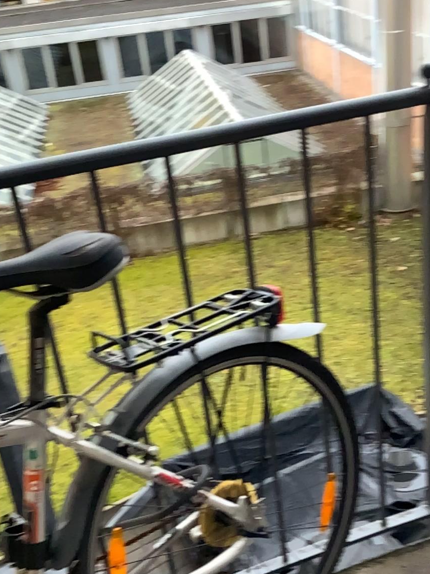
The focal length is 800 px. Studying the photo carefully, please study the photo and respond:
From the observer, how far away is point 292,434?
1.57 m

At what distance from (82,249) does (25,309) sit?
0.13m

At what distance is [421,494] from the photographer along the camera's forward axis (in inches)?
70.6

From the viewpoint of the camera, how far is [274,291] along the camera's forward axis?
154 centimetres

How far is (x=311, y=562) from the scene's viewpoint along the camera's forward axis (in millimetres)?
1715

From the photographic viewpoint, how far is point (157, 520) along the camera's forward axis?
4.69 feet

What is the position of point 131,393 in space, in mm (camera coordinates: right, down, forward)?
(-138, 174, 1312)

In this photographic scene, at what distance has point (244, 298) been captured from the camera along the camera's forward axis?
4.65 feet

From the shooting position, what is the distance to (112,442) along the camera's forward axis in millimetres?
1260

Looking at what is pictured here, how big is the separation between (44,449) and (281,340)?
1.59 feet

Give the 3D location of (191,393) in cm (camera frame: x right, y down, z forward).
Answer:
(-4, 19, 140)

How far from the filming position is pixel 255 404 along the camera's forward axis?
1.50 m

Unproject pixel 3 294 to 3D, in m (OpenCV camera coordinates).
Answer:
(-0.32, 0.01, 1.25)

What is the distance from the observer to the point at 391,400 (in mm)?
1723
